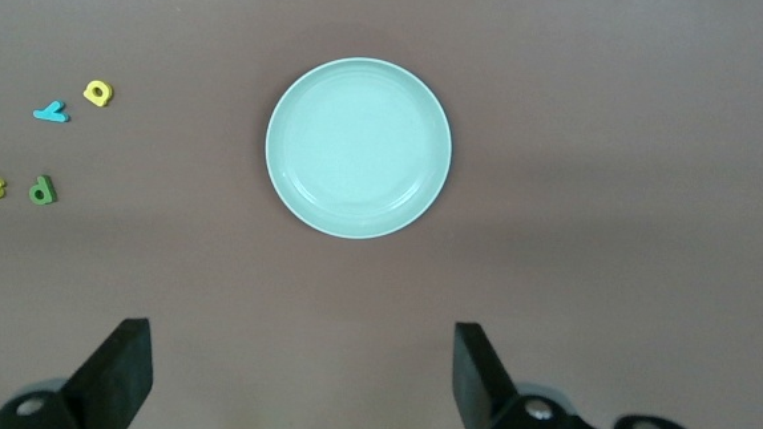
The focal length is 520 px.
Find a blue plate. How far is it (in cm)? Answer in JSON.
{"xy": [359, 148], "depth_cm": 57.0}
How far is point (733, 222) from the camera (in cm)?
58.9
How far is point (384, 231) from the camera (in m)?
0.573
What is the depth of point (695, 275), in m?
0.602
